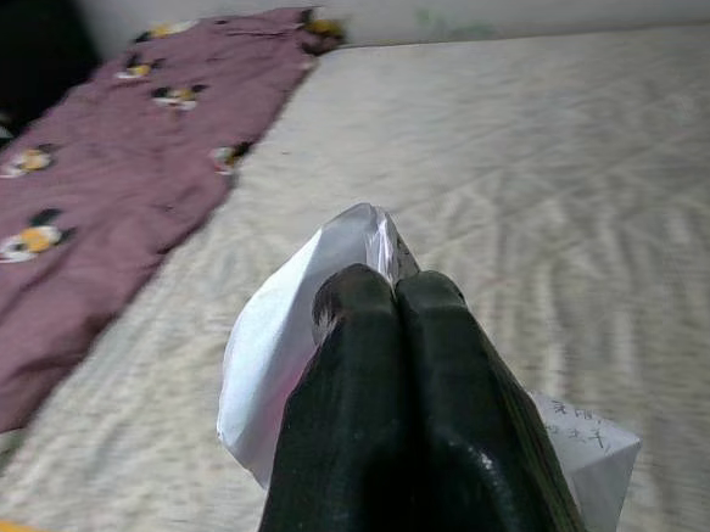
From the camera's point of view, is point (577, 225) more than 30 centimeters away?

Yes.

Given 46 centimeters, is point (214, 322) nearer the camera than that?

No.

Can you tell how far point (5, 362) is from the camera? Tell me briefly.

About 56.9 centimeters.

